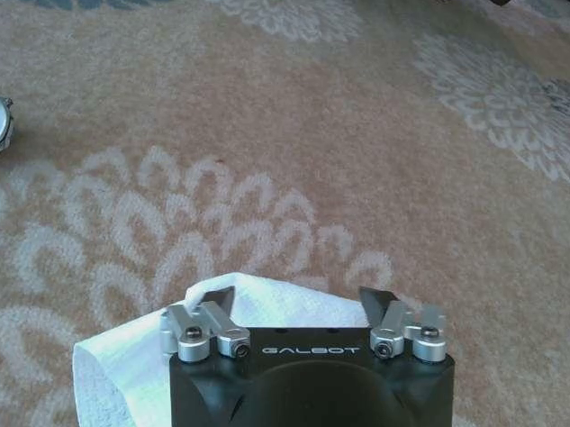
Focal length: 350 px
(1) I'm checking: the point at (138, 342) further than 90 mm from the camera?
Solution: Yes.
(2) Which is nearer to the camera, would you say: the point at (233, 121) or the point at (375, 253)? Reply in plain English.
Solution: Between the point at (233, 121) and the point at (375, 253), the lens is nearest to the point at (375, 253).
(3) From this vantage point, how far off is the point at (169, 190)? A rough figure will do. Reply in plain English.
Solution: The camera is separated from the point at (169, 190) by 298 mm.
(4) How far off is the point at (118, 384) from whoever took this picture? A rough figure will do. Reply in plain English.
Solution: Relative to the camera, the point at (118, 384) sits at a depth of 192 mm.
